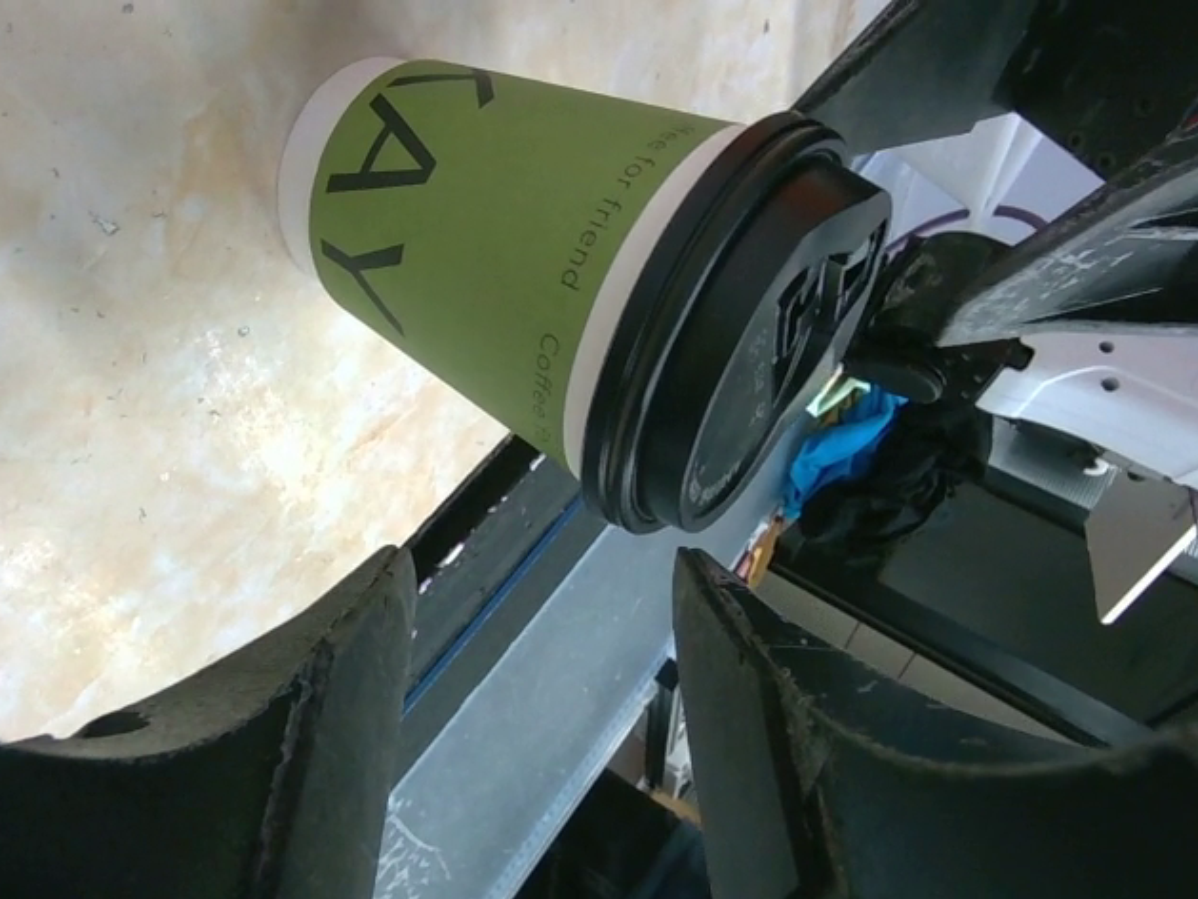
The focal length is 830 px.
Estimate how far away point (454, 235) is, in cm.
16.2
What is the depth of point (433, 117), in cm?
17.2
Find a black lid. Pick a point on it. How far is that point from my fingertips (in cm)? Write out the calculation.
Where the fingertips would meet: pixel (541, 565), depth ≈ 14.9 cm
Black lid: pixel (743, 313), depth ≈ 13.5 cm
Ahead = object depth − fingertip depth = 13.5 − 14.9 = -1.4 cm
Right of the fingertips ≈ 3.3 cm
Down from the fingertips ≈ -4.3 cm
Straight-line distance = √(ahead² + right² + down²) = √((-1.4)² + 3.3² + (-4.3)²) = 5.6 cm
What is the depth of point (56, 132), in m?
0.15
